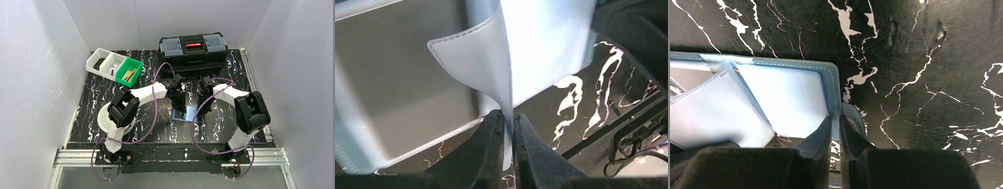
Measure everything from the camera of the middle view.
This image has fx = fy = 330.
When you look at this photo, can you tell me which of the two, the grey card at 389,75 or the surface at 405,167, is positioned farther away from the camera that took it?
Looks like the surface at 405,167.
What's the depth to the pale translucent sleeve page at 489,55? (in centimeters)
About 15.6 cm from the camera.
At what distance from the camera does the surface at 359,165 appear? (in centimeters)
That's 16.5 cm.
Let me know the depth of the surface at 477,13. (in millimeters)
The surface at 477,13 sits about 139 mm away.
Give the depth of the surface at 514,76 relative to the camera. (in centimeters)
About 18.3 cm.
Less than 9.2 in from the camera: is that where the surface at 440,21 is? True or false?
True.
